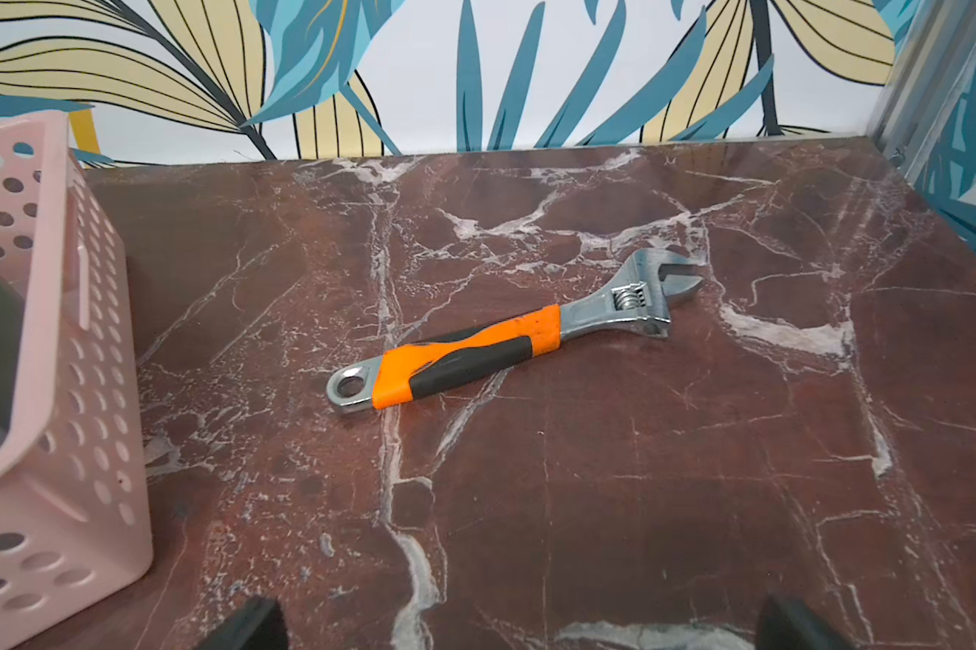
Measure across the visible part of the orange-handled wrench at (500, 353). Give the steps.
Real size ≈ 19.2 cm
Edge pixels: (353, 412), (697, 275)
Size in pixels = √((697 - 353)² + (412 - 275)²) = 370 px
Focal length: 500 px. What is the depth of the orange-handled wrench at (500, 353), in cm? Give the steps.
Depth = focal length · real size / size in pixels = 500 · 19.2 / 370 = 25.9 cm
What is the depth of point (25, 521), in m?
0.147
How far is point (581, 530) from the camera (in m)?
0.199
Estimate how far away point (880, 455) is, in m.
0.213
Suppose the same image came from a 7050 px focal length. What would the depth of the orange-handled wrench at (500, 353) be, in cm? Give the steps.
Depth = focal length · real size / size in pixels = 7050 · 19.2 / 370 = 365.8 cm
